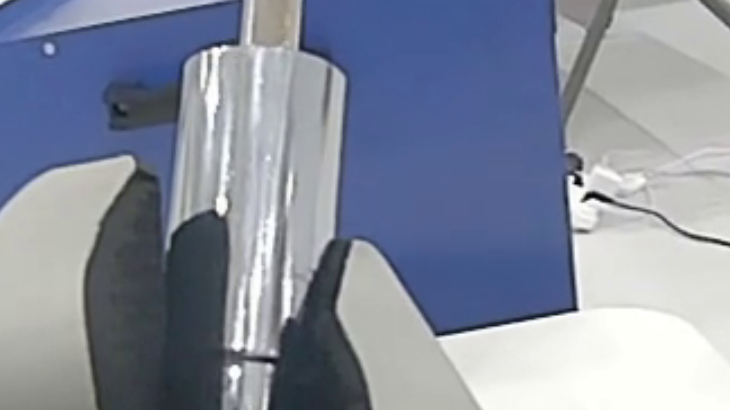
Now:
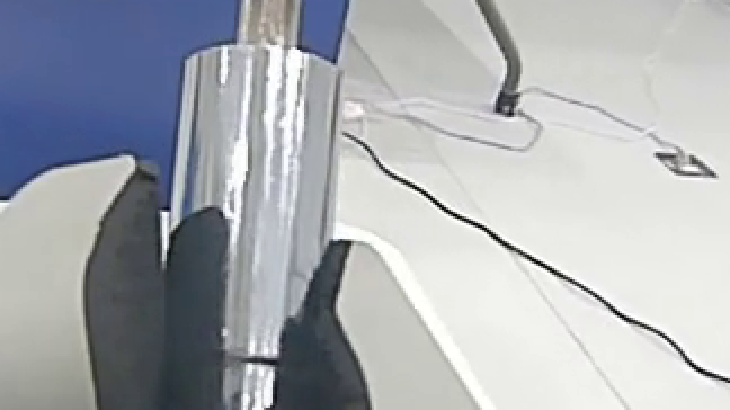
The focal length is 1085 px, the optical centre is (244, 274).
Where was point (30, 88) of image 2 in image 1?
hidden
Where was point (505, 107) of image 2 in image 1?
out of view
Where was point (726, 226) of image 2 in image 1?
out of view
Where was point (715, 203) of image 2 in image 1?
out of view
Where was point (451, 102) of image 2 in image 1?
out of view
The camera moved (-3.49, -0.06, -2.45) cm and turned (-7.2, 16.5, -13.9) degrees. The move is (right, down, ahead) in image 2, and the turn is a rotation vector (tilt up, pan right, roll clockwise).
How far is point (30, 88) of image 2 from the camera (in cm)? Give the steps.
Same point in image 1: hidden, so can't triangulate
Depth ≈ 69.2 cm
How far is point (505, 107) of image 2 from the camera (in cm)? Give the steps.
Same point in image 1: out of view, so can't triangulate
Depth ≈ 271.3 cm
